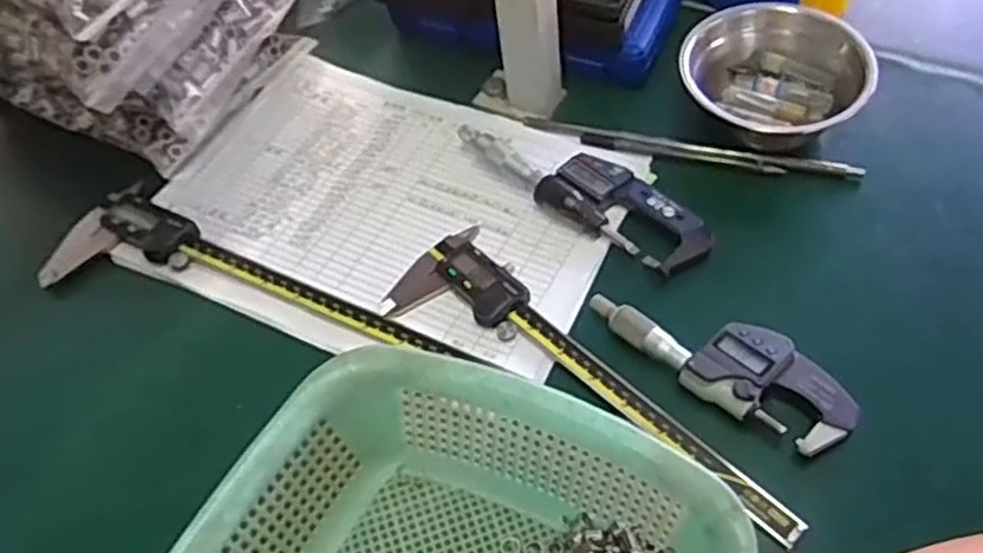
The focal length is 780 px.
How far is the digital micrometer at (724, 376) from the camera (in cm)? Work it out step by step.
Edge pixels: (599, 294), (850, 436)
Actual span ≈ 16.9 cm
Span in pixels = sqrt((850 - 599)^2 + (436 - 294)^2) = 288 px
Distance = focal length * actual span / span in pixels = 780 * 16.9 / 288 = 45.8 cm
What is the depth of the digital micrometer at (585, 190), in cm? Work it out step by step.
Edge pixels: (465, 125), (697, 263)
Actual span ≈ 18.3 cm
Span in pixels = sqrt((697 - 465)^2 + (263 - 125)^2) = 270 px
Distance = focal length * actual span / span in pixels = 780 * 18.3 / 270 = 52.9 cm
